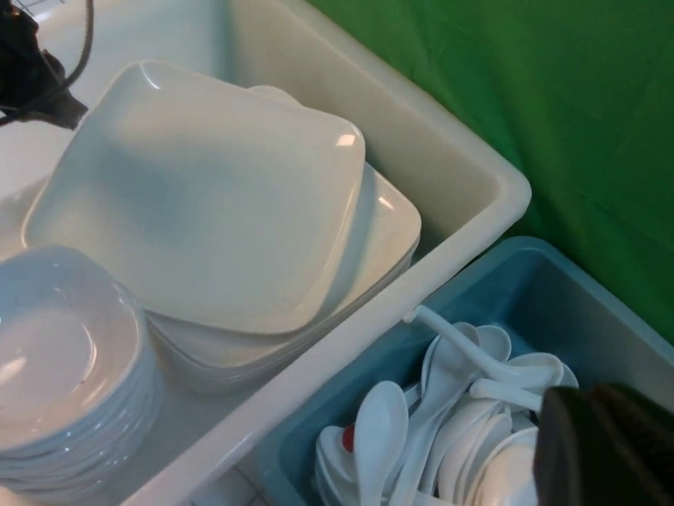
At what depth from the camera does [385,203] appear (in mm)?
542

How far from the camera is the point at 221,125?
580mm

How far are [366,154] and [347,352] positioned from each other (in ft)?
0.772

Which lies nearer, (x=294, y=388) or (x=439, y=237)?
(x=294, y=388)

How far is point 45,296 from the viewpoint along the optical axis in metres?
0.425

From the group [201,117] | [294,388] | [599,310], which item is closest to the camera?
[294,388]

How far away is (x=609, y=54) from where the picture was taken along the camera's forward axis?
0.387 meters

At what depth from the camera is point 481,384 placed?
1.509 feet

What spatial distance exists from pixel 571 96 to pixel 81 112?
14.40 inches

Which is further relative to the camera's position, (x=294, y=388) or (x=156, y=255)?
(x=156, y=255)

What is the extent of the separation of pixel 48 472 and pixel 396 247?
292 millimetres

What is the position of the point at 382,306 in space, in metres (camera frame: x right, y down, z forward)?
(0.031, 0.036, 0.420)

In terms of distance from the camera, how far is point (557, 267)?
19.67 inches

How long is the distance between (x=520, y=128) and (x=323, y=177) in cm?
17.4

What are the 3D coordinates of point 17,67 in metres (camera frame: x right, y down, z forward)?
(-0.219, -0.127, 0.448)

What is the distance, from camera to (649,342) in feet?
1.544

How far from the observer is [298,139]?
0.575m

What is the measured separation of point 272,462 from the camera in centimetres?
40.3

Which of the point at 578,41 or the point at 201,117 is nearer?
the point at 578,41

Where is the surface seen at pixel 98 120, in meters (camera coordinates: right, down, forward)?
(-0.203, -0.113, 0.556)

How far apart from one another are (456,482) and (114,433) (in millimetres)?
232

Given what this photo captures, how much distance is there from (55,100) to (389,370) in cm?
31.7

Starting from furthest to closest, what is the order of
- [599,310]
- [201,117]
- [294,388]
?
[201,117] > [599,310] > [294,388]
